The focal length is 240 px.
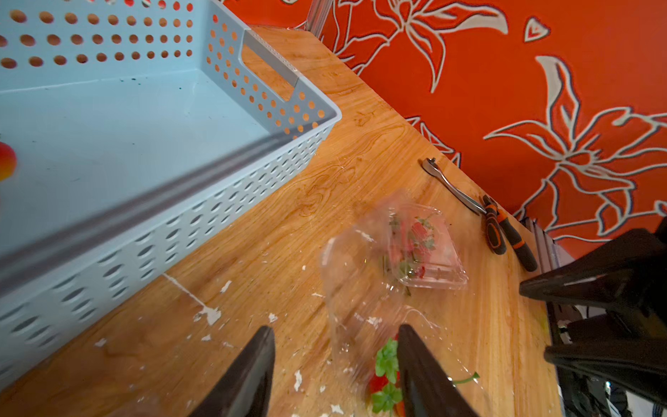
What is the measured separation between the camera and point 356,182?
335mm

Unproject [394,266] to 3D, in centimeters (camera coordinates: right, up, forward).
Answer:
(6.2, -5.5, 24.3)

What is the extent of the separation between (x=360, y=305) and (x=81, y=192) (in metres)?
0.236

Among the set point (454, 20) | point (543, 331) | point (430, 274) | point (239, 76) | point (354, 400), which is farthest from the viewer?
point (454, 20)

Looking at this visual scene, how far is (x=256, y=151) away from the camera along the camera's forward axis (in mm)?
274

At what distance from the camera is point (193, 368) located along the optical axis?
154 mm

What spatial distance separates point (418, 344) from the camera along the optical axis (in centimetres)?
8.2

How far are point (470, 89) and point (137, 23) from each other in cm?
58.3

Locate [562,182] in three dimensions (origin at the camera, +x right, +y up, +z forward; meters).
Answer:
(0.502, 0.053, 0.516)

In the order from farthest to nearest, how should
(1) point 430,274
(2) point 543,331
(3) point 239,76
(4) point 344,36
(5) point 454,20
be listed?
(4) point 344,36
(5) point 454,20
(2) point 543,331
(3) point 239,76
(1) point 430,274

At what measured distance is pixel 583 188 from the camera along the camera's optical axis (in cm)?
50.3

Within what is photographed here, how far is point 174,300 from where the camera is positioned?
0.549 ft

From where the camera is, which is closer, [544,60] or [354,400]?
[354,400]

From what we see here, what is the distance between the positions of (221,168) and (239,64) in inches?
4.92

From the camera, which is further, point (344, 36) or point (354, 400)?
point (344, 36)

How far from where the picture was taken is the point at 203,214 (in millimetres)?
151

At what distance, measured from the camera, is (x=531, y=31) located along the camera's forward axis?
17.14 inches

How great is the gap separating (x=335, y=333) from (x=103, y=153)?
236 mm

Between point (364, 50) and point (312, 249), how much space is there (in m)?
0.559

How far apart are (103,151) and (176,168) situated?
0.052 m

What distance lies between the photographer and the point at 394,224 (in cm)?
27.7

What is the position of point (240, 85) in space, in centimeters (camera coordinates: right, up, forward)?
(-11.3, 14.0, 28.8)

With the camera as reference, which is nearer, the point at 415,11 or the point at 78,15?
the point at 78,15
